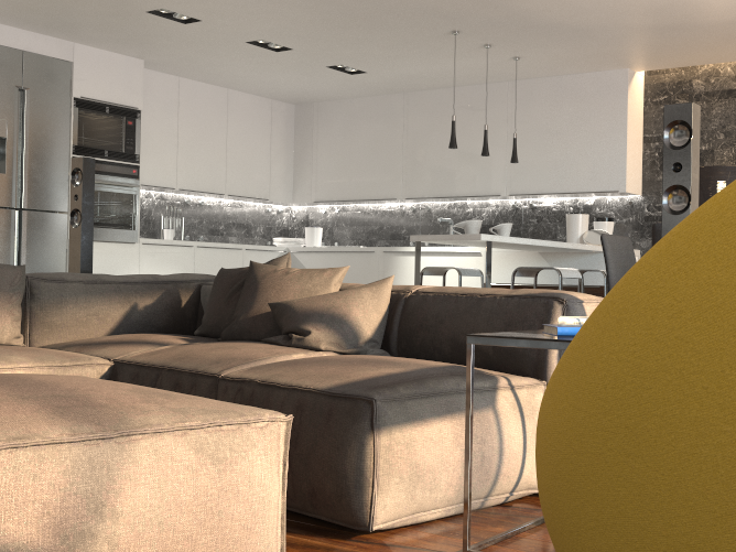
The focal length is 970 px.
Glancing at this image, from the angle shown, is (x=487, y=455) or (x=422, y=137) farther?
(x=422, y=137)

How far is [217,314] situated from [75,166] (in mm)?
1310

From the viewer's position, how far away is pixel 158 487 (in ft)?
6.56

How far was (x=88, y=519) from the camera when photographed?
1.89m

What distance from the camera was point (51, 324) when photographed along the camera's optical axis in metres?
4.14

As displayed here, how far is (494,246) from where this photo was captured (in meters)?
7.04

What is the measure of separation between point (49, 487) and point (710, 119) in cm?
714

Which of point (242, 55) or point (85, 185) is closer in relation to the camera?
point (85, 185)

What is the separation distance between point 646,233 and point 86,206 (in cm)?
502

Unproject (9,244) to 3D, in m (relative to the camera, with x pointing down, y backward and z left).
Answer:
(-0.24, -7.30, 2.64)

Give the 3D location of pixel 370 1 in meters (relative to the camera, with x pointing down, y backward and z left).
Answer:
(-1.78, -6.30, -0.02)

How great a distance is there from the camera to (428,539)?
2609mm

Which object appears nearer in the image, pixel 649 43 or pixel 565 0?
pixel 565 0

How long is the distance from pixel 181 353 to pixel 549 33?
4.47m

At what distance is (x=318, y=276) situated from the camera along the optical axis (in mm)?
3872

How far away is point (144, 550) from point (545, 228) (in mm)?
7136

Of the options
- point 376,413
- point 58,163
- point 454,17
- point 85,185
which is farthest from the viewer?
point 58,163

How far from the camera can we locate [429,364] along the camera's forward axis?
3.00 meters

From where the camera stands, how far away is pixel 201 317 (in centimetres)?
458

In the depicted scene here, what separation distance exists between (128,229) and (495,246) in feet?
10.3

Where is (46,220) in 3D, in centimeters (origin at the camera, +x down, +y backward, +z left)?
(-42, -755, 245)

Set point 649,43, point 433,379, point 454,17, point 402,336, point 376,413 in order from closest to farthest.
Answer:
point 376,413 → point 433,379 → point 402,336 → point 454,17 → point 649,43

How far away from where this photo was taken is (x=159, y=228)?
9183 mm
